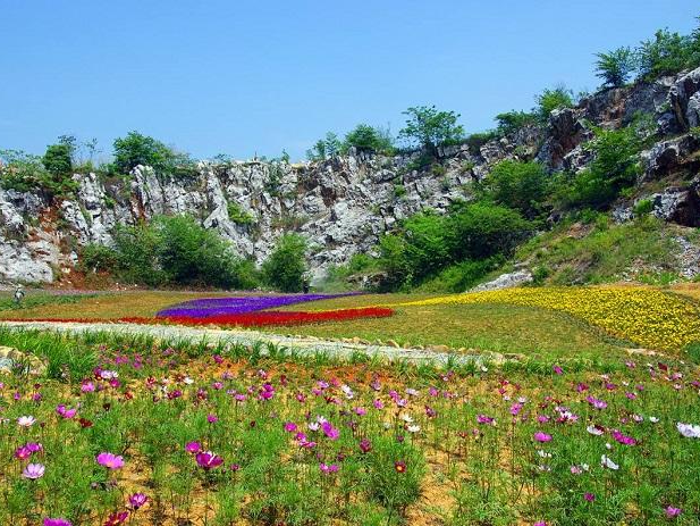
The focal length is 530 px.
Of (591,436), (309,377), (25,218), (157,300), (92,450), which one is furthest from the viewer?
(25,218)

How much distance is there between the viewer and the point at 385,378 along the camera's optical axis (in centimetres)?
805

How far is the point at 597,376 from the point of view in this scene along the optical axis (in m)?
9.10

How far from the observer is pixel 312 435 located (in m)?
4.80

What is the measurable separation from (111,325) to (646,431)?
45.2 ft

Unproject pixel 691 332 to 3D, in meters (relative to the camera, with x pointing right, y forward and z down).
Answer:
(9.55, 15.19, 1.94)

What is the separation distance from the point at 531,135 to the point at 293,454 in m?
64.1

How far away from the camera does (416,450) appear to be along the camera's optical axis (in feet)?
15.4

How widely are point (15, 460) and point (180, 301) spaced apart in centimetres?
2887

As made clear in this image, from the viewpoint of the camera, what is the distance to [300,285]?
52.1 meters

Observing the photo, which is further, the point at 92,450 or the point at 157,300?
the point at 157,300

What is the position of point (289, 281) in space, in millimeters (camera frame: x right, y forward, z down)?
(-5863, 51426, 1762)

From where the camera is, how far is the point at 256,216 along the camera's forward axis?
67.9 meters

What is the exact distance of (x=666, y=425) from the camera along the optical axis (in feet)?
19.1

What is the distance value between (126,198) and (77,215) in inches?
273

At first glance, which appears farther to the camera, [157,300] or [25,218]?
[25,218]

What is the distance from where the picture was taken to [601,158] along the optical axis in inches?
1527

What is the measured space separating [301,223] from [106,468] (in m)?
65.0

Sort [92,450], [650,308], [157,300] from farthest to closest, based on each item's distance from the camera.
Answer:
1. [157,300]
2. [650,308]
3. [92,450]

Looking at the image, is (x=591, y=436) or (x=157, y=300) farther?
(x=157, y=300)

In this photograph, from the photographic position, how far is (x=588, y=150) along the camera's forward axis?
46.4 m

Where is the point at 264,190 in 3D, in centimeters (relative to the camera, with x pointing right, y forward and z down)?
(-1124, 6960, -957)

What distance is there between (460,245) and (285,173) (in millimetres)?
34350
